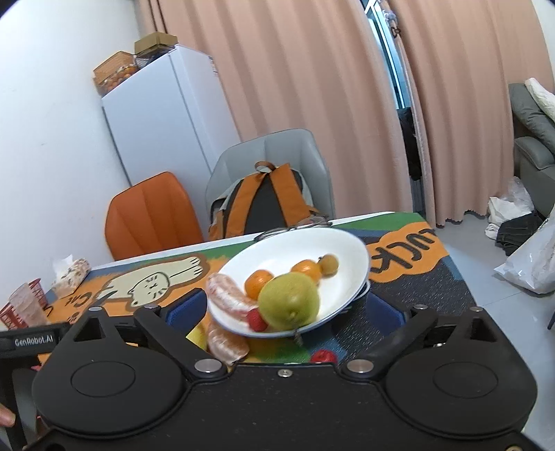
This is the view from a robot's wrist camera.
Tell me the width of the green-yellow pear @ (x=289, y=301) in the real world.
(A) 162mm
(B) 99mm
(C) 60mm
C
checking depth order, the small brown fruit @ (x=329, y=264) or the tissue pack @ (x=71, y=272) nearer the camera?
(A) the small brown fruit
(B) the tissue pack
A
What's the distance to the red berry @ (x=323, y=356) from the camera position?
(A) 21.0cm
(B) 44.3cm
A
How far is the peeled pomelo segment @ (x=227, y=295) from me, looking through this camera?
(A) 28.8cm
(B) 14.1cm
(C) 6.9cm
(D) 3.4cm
A
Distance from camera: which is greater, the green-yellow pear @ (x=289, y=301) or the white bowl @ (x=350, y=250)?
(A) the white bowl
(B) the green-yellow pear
A
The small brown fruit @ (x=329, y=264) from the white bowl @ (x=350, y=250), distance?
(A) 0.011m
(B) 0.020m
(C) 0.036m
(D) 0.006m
C
